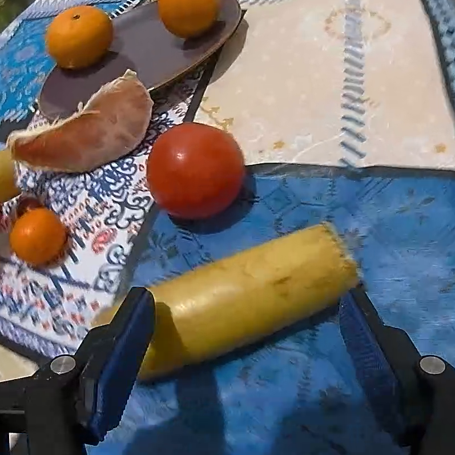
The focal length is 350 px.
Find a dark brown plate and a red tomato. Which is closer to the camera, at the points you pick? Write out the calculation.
Dark brown plate: pixel (145, 48), depth ~ 28.8 cm
Red tomato: pixel (196, 167), depth ~ 15.7 cm
Depths: 15.7 < 28.8
Closer: red tomato
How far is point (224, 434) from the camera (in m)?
0.119
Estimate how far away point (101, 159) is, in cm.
21.4
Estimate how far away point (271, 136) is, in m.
0.200
